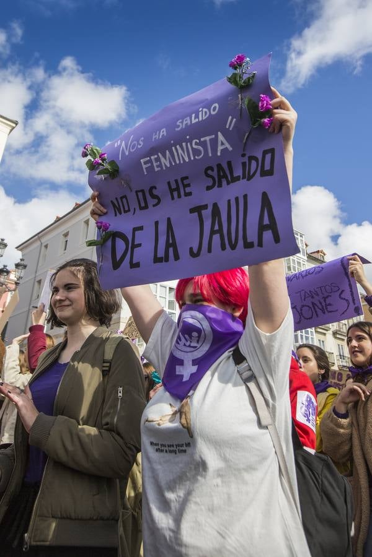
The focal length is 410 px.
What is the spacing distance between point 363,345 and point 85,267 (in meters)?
2.28

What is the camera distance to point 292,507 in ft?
4.35

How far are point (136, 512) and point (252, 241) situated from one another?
1.66 metres

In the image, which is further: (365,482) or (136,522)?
(365,482)

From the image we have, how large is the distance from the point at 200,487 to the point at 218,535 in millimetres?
142

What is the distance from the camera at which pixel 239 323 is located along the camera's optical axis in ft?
5.59

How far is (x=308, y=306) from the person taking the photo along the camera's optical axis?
4090 mm

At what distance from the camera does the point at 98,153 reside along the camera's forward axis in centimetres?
231

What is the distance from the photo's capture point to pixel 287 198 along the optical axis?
1530 mm

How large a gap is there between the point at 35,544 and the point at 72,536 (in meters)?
0.15

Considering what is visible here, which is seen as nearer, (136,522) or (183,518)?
(183,518)

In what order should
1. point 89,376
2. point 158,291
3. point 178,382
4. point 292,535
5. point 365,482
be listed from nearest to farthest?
point 292,535 < point 178,382 < point 89,376 < point 365,482 < point 158,291

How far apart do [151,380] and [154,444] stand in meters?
3.84

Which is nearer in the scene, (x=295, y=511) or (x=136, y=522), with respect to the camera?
(x=295, y=511)

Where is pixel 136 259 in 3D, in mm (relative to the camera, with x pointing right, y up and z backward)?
(-243, 96, -2025)

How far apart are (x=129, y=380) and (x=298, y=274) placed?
2.79 metres

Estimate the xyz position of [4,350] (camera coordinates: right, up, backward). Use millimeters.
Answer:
(-1792, -711, -4051)

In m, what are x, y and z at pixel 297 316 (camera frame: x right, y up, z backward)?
(1.11, -0.38, -4.09)

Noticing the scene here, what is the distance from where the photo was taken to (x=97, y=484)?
1.92 metres

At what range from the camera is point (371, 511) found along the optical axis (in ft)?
8.54

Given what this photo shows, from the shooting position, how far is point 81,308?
2514 millimetres

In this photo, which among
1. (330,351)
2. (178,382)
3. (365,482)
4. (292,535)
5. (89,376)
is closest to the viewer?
(292,535)

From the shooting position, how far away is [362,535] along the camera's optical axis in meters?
2.56
